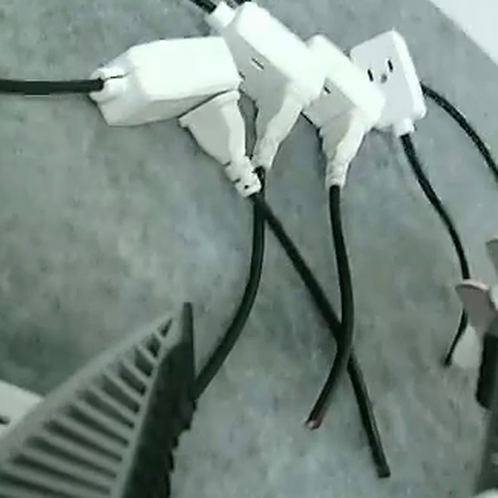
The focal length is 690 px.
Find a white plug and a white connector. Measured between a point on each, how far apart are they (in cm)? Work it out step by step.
White plug: pixel (158, 80), depth ≈ 22.9 cm
White connector: pixel (342, 115), depth ≈ 32.8 cm
Gap in the image plane ≈ 7.2 cm
Depth gap = 32.8 - 22.9 = 9.9 cm
Straight-line distance = √(gap in the image plane² + depth gap²) = √(7.2² + 9.9²) = 12.2 cm
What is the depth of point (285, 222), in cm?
29.3
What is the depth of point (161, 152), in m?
0.255
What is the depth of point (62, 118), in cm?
22.6
